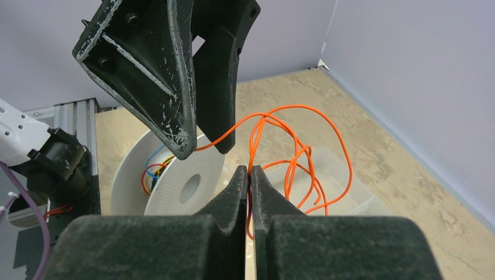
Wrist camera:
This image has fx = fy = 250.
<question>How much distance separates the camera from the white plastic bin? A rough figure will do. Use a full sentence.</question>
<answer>The white plastic bin appears at a camera distance of 566 mm.</answer>
